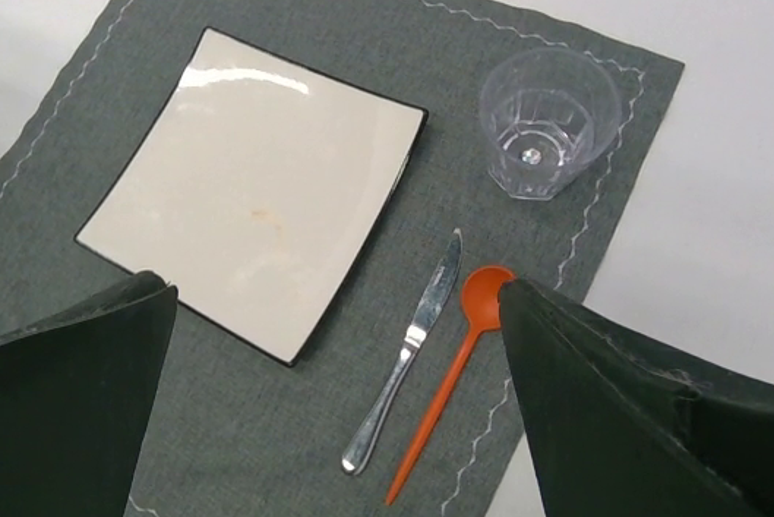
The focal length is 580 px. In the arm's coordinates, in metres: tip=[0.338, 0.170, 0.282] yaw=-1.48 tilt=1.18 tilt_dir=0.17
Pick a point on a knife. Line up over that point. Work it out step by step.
Knife: pixel (404, 355)
Where the gripper would land: (412, 349)
Gap right in the picture ≈ -0.005 m
Gap up in the picture ≈ -0.004 m
Picture right, in the arm's axes = (cos(yaw), sin(yaw)) = (cos(-1.48), sin(-1.48)) = (0.091, -0.996)
Picture up, in the arm's axes = (-sin(yaw), cos(yaw)) = (0.996, 0.091)
Move = gap right * picture right + gap up * picture up = -0.005 * (0.091, -0.996) + (-0.004) * (0.996, 0.091) = (-0.004, 0.005) m
Goal = tip + move = (0.338, 0.170) + (-0.004, 0.005) = (0.334, 0.175) m
Length of the move = sqrt((-0.004)^2 + 0.005^2) = 0.006 m
Already lined up (within 0.02 m)? 0.006 < 0.02, so yes
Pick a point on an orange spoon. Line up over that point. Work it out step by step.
Orange spoon: pixel (448, 378)
Where the gripper would land: (412, 349)
Gap right in the picture ≈ 0.024 m
Gap up in the picture ≈ -0.019 m
Picture right, in the arm's axes = (cos(yaw), sin(yaw)) = (cos(-1.48), sin(-1.48)) = (0.091, -0.996)
Picture up, in the arm's axes = (-sin(yaw), cos(yaw)) = (0.996, 0.091)
Move = gap right * picture right + gap up * picture up = 0.024 * (0.091, -0.996) + (-0.019) * (0.996, 0.091) = (-0.017, -0.026) m
Goal = tip + move = (0.338, 0.170) + (-0.017, -0.026) = (0.321, 0.144) m
Length of the move = sqrt((-0.017)^2 + (-0.026)^2) = 0.031 m
Already lined up (within 0.02 m)? 0.031 >= 0.02, so no
